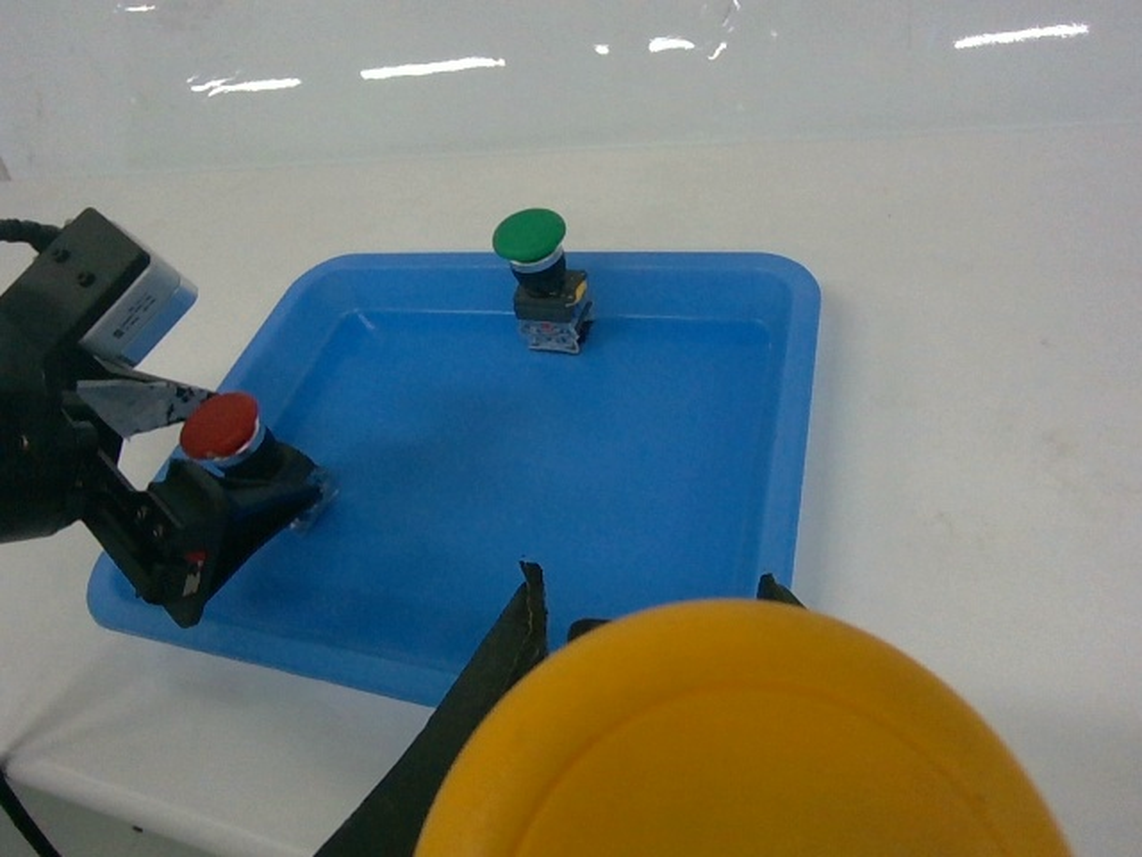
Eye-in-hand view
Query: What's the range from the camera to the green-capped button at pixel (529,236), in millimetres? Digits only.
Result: 354
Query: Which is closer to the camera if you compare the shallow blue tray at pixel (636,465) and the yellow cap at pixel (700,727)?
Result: yellow cap
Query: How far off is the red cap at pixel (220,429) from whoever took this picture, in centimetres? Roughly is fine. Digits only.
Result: 32
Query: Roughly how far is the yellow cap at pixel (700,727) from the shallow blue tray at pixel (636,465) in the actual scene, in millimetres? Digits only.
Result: 286
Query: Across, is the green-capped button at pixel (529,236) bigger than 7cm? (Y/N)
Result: N
